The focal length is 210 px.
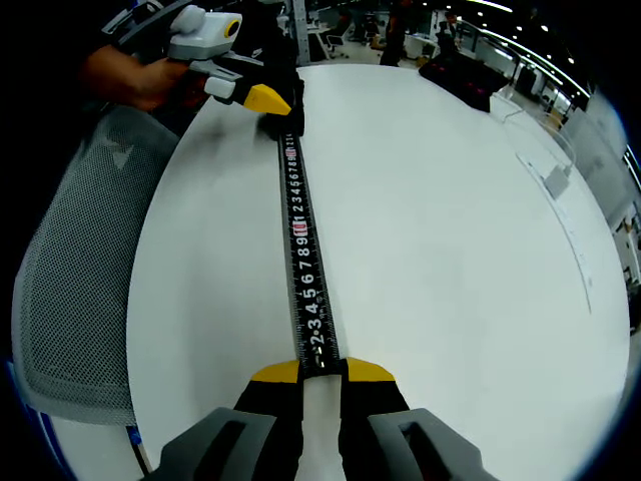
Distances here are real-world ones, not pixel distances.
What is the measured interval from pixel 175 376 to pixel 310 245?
155 millimetres

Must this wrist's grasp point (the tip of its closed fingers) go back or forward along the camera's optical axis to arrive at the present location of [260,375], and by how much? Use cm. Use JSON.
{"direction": "back", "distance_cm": 4.3}

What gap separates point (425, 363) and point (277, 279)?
12.3 cm

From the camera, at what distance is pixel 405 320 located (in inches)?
5.32

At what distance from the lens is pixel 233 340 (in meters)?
0.135

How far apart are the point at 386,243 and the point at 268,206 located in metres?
0.105

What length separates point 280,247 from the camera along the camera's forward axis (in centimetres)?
16.4

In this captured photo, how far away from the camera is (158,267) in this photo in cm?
16.4

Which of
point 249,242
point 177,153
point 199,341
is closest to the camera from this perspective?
point 199,341

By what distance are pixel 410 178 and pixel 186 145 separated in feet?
1.081

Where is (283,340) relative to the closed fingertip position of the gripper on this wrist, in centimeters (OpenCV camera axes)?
(-3.0, -0.5, 0.9)

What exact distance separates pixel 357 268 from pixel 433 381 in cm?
10.2

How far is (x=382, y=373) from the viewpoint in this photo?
0.085 metres

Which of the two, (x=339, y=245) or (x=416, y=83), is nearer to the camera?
(x=339, y=245)

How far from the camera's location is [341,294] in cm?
14.6

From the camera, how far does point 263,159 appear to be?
213 millimetres

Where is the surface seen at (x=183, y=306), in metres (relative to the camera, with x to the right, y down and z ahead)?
(-0.116, 0.042, 0.147)

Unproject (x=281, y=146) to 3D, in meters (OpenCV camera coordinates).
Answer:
(-0.043, -0.116, 0.202)

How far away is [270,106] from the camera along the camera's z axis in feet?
0.591

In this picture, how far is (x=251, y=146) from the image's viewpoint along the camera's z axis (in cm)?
22.8

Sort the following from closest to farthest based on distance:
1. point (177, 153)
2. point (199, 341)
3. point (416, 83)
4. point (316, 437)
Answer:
point (316, 437)
point (199, 341)
point (177, 153)
point (416, 83)

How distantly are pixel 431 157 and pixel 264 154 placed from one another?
190mm

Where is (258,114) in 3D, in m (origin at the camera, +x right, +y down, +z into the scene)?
(-0.100, -0.221, 0.268)

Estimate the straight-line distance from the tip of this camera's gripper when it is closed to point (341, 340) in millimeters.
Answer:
12

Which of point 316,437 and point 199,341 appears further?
point 199,341

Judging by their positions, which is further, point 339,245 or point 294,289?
point 339,245

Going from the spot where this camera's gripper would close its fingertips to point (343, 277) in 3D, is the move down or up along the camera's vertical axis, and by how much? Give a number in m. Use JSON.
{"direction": "up", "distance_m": 0.047}
